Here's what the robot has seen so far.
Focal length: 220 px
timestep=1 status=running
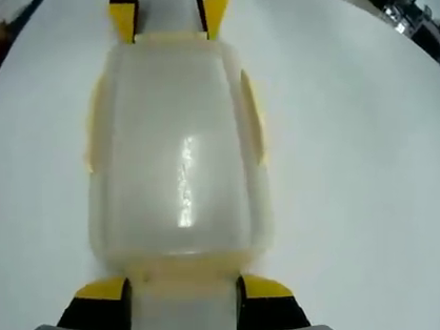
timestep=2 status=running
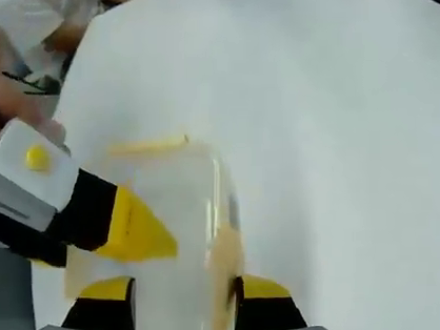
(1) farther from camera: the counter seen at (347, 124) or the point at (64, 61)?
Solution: the point at (64, 61)
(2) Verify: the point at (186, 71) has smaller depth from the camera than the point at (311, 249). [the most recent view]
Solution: no
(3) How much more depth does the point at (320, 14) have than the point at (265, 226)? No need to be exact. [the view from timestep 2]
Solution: roughly 0.09 meters
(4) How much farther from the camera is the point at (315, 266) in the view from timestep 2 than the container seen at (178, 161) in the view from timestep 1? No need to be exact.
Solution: 0.03 meters
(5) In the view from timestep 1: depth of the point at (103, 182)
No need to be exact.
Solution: roughly 0.13 meters
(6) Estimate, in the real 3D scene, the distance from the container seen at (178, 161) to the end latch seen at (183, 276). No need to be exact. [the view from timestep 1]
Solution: roughly 0.07 meters
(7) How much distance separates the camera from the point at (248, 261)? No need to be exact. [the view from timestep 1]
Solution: roughly 0.13 meters
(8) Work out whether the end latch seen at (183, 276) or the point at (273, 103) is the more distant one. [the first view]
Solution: the point at (273, 103)
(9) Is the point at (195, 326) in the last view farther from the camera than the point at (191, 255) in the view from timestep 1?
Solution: yes
